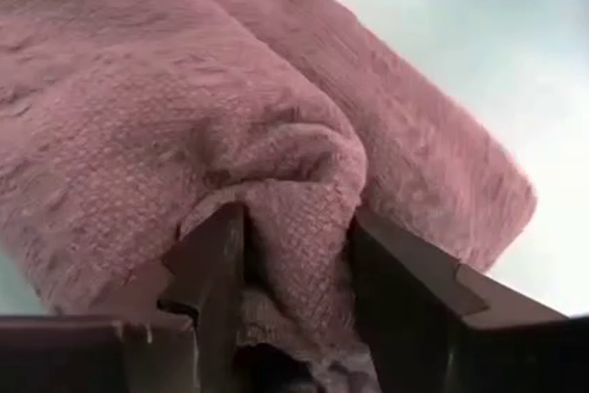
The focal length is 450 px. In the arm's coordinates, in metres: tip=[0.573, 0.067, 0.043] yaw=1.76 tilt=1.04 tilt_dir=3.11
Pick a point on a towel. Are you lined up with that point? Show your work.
Towel: pixel (286, 197)
Where the gripper would land if it went straight down: (290, 223)
Error right in the image ≈ -0.006 m
Error up in the image ≈ 0.000 m
Image right, in the arm's axes = (cos(yaw), sin(yaw)) = (cos(1.76), sin(1.76)) = (-0.188, 0.982)
Image up, in the arm's axes = (-sin(yaw), cos(yaw)) = (-0.982, -0.188)
Move = error right × image right + error up × image up = -0.006 × (-0.188, 0.982) + 0.000 × (-0.982, -0.188) = (0.001, -0.006) m
Target = tip + move = (0.573, 0.067) + (0.001, -0.006) = (0.574, 0.061) m
Distance to move = √(0.001² + (-0.006)²) = 0.006 m
Lined up (within 0.02 m)? 0.006 < 0.02, so yes
